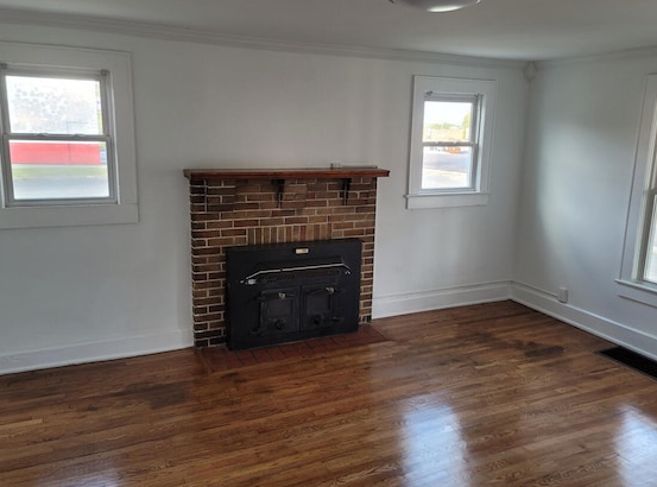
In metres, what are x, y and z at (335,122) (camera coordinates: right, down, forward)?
(0.06, -0.98, 4.40)

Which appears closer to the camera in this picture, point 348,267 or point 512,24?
point 512,24

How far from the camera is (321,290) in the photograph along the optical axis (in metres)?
4.32

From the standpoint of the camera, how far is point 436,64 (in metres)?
4.66

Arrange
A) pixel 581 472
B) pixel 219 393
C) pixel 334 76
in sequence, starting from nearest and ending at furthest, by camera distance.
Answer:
pixel 581 472 < pixel 219 393 < pixel 334 76

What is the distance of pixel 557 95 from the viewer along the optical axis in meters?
4.80

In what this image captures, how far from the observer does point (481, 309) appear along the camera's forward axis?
5.19 m

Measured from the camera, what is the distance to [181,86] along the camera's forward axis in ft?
12.6

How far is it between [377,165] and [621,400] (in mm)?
2536

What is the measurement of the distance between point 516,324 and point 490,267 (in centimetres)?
76

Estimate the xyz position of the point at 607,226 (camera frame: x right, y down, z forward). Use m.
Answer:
(2.31, -0.14, 4.40)

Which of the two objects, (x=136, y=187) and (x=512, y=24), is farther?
(x=136, y=187)

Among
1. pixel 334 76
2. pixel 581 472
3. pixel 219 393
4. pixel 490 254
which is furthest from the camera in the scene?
pixel 490 254

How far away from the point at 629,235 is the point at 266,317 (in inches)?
115

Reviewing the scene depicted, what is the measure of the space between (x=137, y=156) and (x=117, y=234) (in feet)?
1.87

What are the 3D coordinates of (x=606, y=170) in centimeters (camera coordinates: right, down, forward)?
(228, -60, 437)

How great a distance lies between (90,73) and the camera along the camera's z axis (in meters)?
3.64

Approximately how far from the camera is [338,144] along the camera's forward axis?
4446mm

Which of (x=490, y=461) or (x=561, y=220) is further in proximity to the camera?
(x=561, y=220)

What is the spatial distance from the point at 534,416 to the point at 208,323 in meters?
2.40

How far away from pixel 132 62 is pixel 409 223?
2595mm

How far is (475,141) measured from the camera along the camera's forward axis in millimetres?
5063

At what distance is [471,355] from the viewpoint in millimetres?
4109
